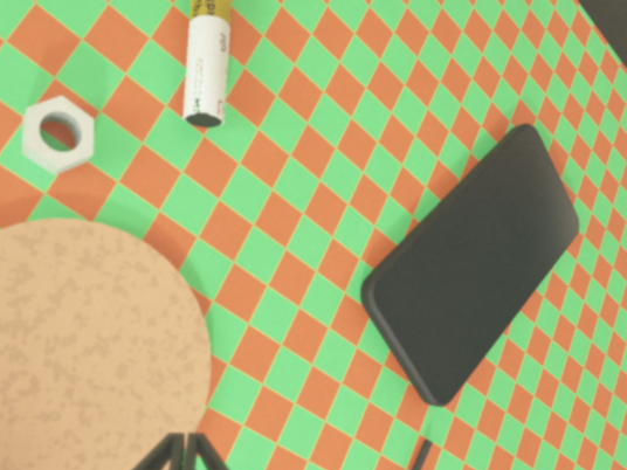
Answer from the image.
Fingertips to the nut near x=67, y=118: how far, in centimeters? Number only. 10.6
Test item: indicate whether the phone near x=472, y=265 is located left or right of the gripper. right
Operator check: the coaster near x=45, y=371 left or right of TCP? left
Tell me how far the end effector's fingertips are from the battery near x=207, y=63. (Unit: centimeters) Number only. 12.5
In gripper-forward terms, how far away is the phone near x=472, y=265 from the tips, in centimeters? Number only. 13.0
How far is the spot at x=282, y=393 from the end effector fingertips, in centimeters? Number only. 8.8
How far ahead along the tool axis is the coaster near x=45, y=371 from the TCP, in centimeters? Number only. 4.1
